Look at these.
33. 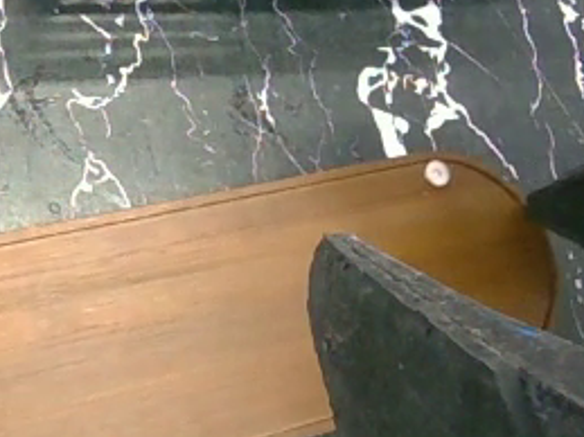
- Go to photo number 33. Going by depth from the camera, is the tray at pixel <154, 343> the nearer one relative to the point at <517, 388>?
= no
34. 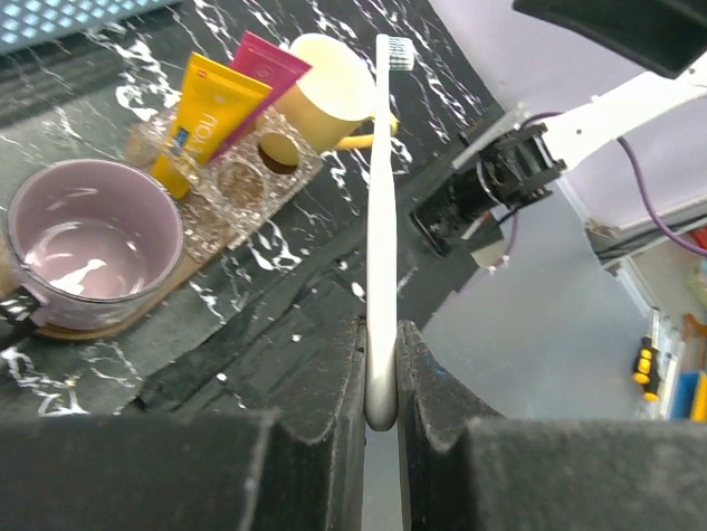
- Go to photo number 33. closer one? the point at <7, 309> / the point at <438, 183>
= point at <7, 309>
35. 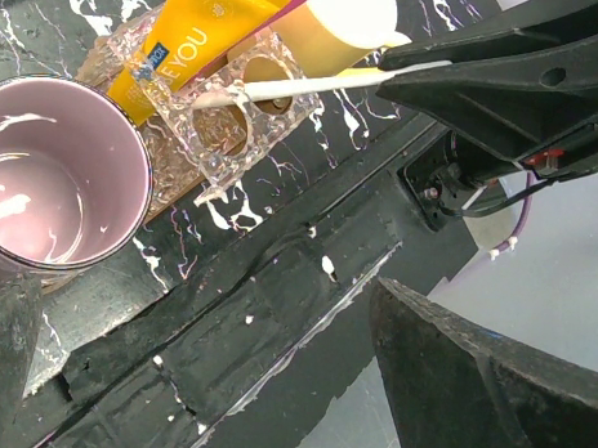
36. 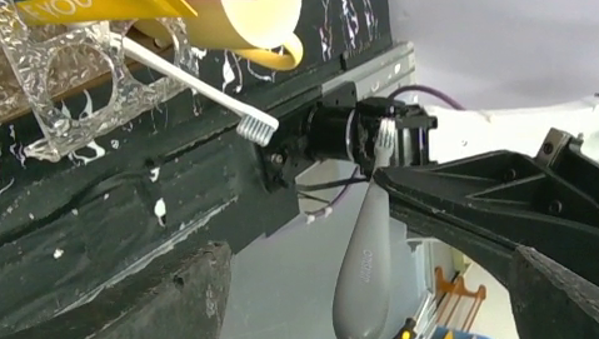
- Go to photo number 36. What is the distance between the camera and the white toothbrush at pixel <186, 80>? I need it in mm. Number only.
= 318
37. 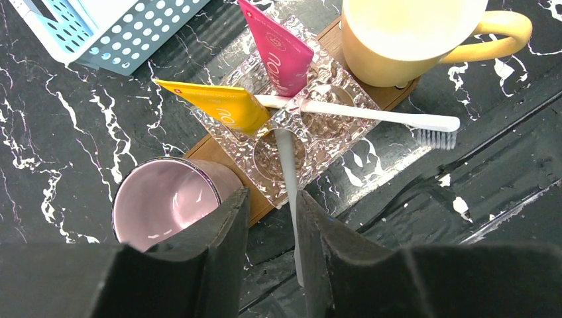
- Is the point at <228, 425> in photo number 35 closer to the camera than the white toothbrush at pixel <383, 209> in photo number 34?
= no
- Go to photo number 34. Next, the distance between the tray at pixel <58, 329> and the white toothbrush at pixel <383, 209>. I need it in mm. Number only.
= 271
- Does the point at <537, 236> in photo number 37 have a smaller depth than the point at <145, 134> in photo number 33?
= yes
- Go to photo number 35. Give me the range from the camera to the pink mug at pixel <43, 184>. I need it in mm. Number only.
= 293
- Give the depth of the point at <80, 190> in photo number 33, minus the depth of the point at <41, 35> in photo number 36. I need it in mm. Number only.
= 138
